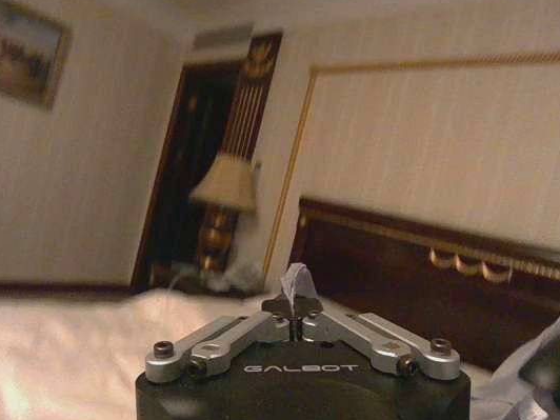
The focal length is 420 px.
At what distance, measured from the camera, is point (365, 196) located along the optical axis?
223.1 centimetres

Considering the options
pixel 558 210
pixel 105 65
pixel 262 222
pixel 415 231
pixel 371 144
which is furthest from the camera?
pixel 105 65

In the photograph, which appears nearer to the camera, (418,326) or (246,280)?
(418,326)

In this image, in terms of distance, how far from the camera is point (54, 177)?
3.074 m

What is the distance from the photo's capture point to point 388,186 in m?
2.152

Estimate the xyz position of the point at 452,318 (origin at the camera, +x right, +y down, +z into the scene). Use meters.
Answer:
(0.742, 0.468, 1.806)

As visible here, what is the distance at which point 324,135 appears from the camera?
247.9 centimetres

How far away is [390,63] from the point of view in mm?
2261

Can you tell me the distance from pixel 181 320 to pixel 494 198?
4.589 feet

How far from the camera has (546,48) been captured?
5.813 feet

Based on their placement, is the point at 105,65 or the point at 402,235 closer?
the point at 402,235

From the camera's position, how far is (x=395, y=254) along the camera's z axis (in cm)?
201.6

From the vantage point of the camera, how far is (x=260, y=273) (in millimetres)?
2642

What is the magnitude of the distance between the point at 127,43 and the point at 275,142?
5.254 ft

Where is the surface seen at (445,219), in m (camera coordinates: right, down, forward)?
(0.765, 0.044, 1.938)

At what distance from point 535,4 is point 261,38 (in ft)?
5.615

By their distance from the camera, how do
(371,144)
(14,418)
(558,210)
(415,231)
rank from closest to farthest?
1. (14,418)
2. (558,210)
3. (415,231)
4. (371,144)

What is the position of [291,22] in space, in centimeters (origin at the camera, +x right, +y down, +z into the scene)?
(7.4, -127.5, 281.3)

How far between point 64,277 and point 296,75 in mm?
2390

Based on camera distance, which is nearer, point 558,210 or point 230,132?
point 558,210

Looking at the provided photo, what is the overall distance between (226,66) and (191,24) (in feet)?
2.462

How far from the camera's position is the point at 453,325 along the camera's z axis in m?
1.803

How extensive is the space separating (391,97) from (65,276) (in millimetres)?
2784
